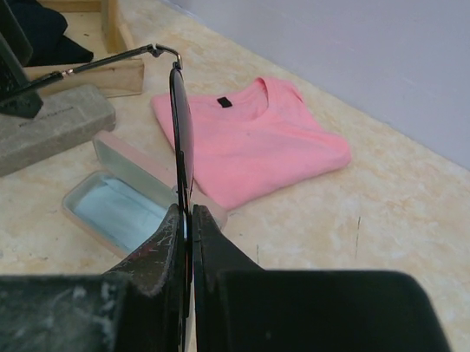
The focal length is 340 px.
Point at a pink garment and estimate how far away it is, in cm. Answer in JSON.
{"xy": [262, 145], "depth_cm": 46.6}
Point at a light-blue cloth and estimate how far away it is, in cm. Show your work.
Location: (127, 217)
Edges: (103, 235), (136, 191)
Span in the image = √((136 - 103)² + (235 - 191)²) = 55 px
Physical span ≈ 6.0 cm
Distance = focal length × physical span / span in the image = 340 × 6.0 / 55 = 37.1 cm
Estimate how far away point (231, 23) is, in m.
0.653
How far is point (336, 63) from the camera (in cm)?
59.2
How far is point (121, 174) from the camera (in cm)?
37.8
